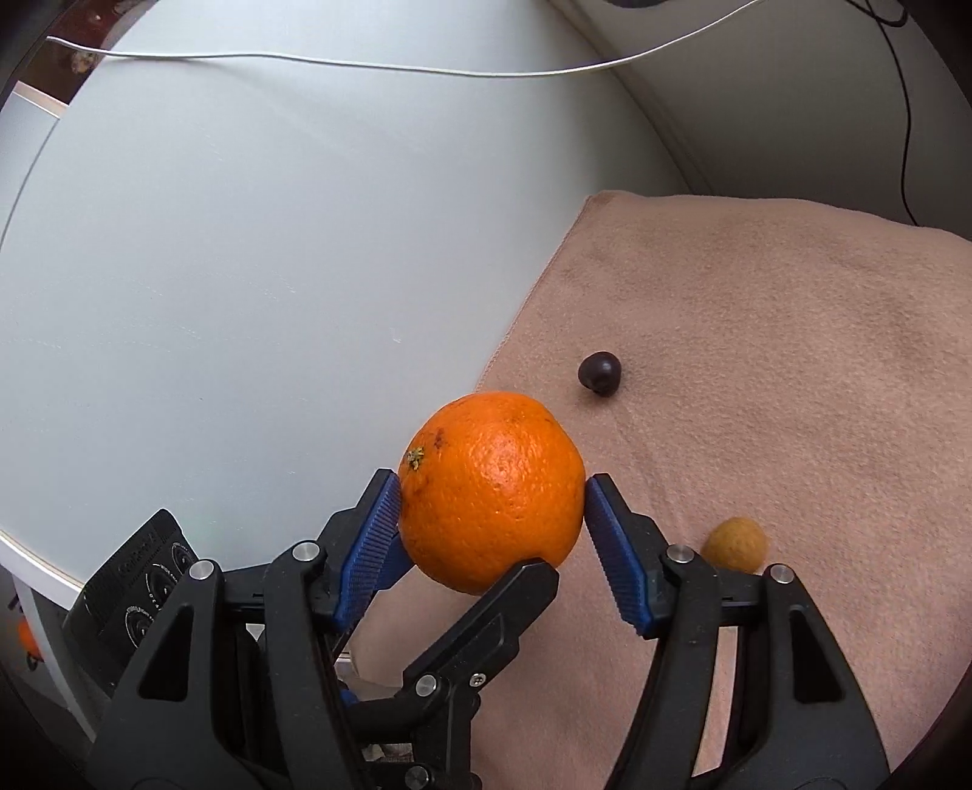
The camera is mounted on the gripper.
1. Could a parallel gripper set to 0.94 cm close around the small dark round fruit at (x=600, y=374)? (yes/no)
no
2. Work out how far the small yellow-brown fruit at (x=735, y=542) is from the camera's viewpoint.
about 10.1 cm
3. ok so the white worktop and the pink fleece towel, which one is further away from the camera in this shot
the white worktop
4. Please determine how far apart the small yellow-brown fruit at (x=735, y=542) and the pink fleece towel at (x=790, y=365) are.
about 8.2 cm
